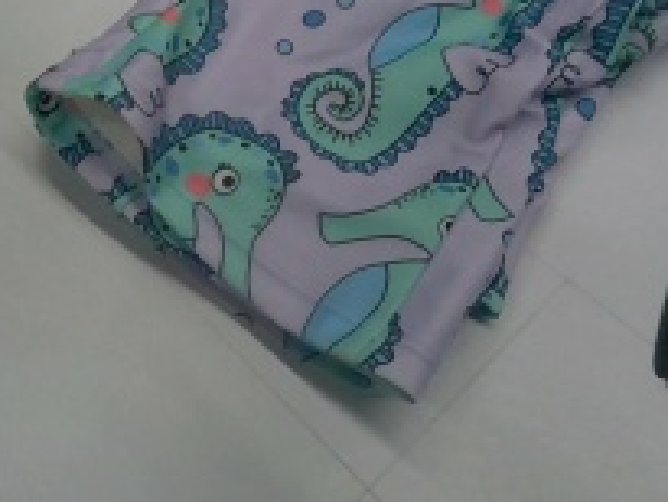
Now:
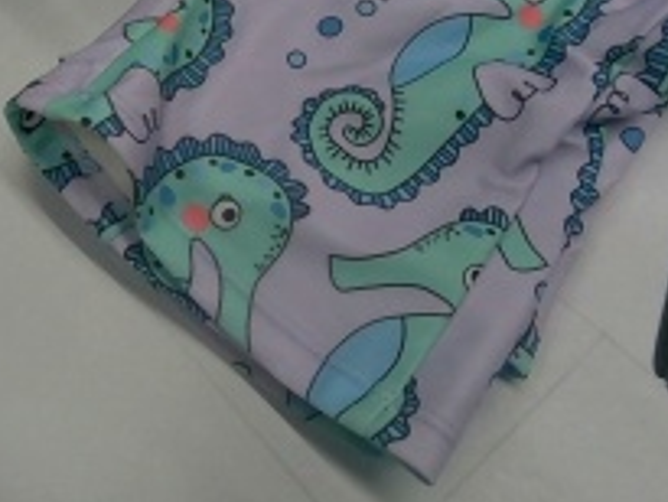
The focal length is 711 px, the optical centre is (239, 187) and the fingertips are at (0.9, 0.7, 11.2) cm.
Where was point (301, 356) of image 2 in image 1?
[296, 301]
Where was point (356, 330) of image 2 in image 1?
[344, 277]
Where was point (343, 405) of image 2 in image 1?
[335, 339]
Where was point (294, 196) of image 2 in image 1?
[286, 163]
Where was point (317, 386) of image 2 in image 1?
[311, 325]
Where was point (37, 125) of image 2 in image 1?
[53, 108]
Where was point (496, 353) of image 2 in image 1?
[470, 290]
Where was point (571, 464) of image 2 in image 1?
[541, 391]
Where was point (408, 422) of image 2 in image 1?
[393, 349]
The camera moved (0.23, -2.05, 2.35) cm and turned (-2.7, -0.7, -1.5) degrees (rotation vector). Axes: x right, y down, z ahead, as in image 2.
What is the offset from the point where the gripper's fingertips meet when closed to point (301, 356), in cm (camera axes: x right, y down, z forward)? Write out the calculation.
In image 1: (296, 301)
Lens distortion: small
Without the rotation = (296, 301) rotated by (2.7, 0.7, 1.5) degrees = (302, 269)
Disparity in y = 269 - 356 = -87 px
Pixels from centre = 269 - 187 = 82 px
Depth = (focal length * move down - pixels from centre * move ahead) / disparity = (711 * (-2.05) - 82 * 2.35) / (-87) = (-1457.55 - 192.7) / (-87) = -1650.25 / (-87) = 19.0 cm
Right of the camera = (x - centre x) * depth / focal length = (301 - 239) * 19.0 / 711 = 1.7 cm
Down from the camera = (y - centre y) * depth / focal length = (356 - 187) * 19.0 / 711 = 4.5 cm
Offset = (right, down, depth) - fingertips = (1.7, 4.5, 19.0) - (0.9, 0.7, 11.2) = (0.8, 3.8, 7.8) cm
Between the fingers? no
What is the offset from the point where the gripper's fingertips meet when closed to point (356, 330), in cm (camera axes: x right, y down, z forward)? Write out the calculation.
In image 1: (344, 277)
Lens distortion: small
Without the rotation = (344, 277) rotated by (2.7, 0.7, 1.5) degrees = (350, 246)
Disparity in y = 246 - 330 = -84 px
Pixels from centre = 246 - 187 = 59 px
Depth = (focal length * move down - pixels from centre * move ahead) / disparity = (711 * (-2.05) - 59 * 2.35) / (-84) = (-1457.55 - 138.65) / (-84) = -1596.2 / (-84) = 19.0 cm
Right of the camera = (x - centre x) * depth / focal length = (356 - 239) * 19.0 / 711 = 3.1 cm
Down from the camera = (y - centre y) * depth / focal length = (330 - 187) * 19.0 / 711 = 3.8 cm
Offset = (right, down, depth) - fingertips = (3.1, 3.8, 19.0) - (0.9, 0.7, 11.2) = (2.2, 3.1, 7.8) cm
Between the fingers? no
